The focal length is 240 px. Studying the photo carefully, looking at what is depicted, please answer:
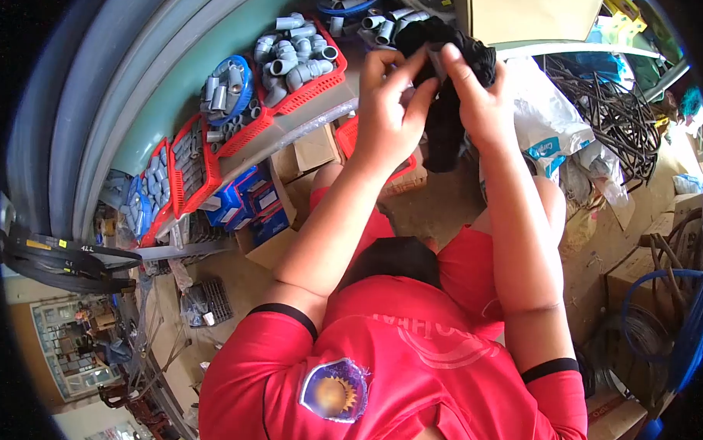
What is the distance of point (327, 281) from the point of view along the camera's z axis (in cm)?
34.1

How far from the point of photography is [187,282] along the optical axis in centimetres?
125.9

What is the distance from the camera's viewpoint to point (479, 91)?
176 mm

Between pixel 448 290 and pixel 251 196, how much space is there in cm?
87.0

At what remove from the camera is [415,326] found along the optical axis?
0.895ft

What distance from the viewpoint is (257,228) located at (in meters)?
1.088

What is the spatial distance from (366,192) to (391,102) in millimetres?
109

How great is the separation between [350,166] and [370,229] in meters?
0.314

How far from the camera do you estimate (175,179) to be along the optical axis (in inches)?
22.79

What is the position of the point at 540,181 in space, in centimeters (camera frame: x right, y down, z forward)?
(29.5, -6.4, 28.0)

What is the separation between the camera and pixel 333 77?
16.96 inches

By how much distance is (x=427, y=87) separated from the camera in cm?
21.1

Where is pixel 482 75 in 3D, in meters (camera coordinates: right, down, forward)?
(0.123, -0.141, 0.169)

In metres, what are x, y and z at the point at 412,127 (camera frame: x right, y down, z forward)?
(0.063, -0.097, 0.230)

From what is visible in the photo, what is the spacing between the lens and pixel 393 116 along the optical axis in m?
0.221
